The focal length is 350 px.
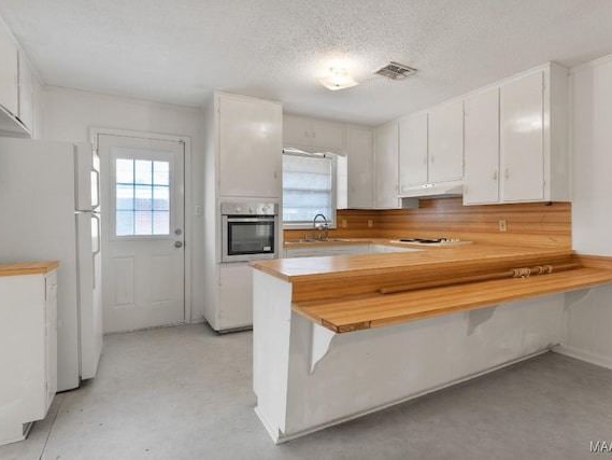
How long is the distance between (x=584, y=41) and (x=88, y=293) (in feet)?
13.1

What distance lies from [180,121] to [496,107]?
131 inches

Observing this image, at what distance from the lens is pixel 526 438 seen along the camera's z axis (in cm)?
187

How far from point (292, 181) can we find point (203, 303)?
6.10 feet

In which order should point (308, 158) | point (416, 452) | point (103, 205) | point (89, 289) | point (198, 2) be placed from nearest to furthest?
point (416, 452) → point (198, 2) → point (89, 289) → point (103, 205) → point (308, 158)

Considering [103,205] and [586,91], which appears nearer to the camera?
[586,91]

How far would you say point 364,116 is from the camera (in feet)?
14.4

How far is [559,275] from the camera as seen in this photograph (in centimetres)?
252

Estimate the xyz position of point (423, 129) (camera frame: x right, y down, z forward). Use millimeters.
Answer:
(1394, -1188, 4100)

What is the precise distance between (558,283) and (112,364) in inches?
132

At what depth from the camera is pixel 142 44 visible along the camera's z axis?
102 inches

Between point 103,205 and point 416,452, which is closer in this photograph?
point 416,452

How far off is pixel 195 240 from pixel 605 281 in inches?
150

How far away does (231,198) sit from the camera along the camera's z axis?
3.67 metres

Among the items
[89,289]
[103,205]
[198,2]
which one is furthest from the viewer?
[103,205]

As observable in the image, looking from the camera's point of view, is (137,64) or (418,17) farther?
(137,64)

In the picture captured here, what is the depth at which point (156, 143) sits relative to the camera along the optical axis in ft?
12.8

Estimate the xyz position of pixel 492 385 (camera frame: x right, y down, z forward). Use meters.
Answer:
(1.33, 1.11, 2.46)

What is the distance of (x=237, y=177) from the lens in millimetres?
3683

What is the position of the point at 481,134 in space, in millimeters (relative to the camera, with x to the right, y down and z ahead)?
(1729, -944, 3388)

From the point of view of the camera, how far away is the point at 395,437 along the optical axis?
1882mm

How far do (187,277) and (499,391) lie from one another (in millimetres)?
3258

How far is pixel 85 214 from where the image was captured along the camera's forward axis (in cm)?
250
